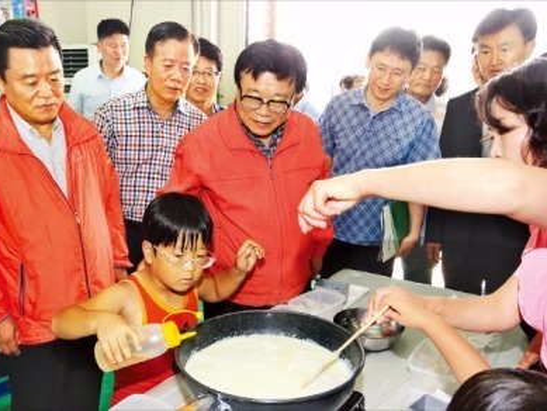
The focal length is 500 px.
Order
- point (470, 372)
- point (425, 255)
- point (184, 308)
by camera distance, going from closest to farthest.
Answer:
point (470, 372), point (184, 308), point (425, 255)

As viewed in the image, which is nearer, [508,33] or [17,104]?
[17,104]

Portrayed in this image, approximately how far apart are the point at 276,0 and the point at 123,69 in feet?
5.71

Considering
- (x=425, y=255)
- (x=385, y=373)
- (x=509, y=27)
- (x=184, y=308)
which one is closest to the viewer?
(x=385, y=373)

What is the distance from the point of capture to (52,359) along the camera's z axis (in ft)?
5.46

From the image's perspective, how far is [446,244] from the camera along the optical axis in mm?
2697

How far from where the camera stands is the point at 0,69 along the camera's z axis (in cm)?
159

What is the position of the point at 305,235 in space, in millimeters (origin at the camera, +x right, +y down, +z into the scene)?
(115, 110, 1829)

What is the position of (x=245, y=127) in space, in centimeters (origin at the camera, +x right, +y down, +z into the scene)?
(-10, -28, 179)

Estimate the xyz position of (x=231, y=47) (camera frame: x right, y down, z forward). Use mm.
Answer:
(-398, -1473, 4656)

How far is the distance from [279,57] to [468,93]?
1340mm

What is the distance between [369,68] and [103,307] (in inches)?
68.9

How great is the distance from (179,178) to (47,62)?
579 mm

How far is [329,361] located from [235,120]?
38.0 inches

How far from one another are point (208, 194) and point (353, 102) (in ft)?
3.56

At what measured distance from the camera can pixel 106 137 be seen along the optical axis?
2486 mm

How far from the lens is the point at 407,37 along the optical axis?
2.35m

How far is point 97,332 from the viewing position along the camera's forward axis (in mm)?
1097

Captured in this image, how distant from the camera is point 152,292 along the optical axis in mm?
1527

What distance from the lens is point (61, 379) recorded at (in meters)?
1.70

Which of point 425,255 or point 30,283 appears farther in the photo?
point 425,255

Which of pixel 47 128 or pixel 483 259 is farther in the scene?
pixel 483 259

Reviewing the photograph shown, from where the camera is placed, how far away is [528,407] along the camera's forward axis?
681 mm
